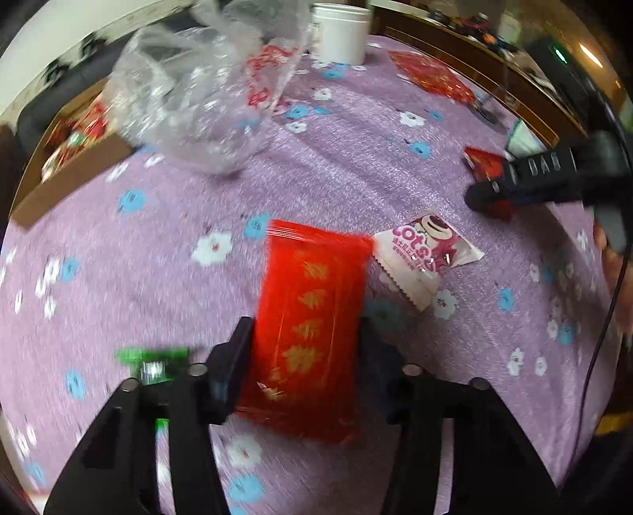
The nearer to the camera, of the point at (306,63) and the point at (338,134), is the point at (338,134).
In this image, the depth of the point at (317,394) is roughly 3.7 inches.
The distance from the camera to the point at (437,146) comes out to 7.7 inches.
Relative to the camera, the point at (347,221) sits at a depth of 6.3 inches.
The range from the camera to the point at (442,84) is 10.5 inches.
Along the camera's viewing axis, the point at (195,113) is 5.8 inches out.
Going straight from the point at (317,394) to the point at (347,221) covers 4.3 inches.
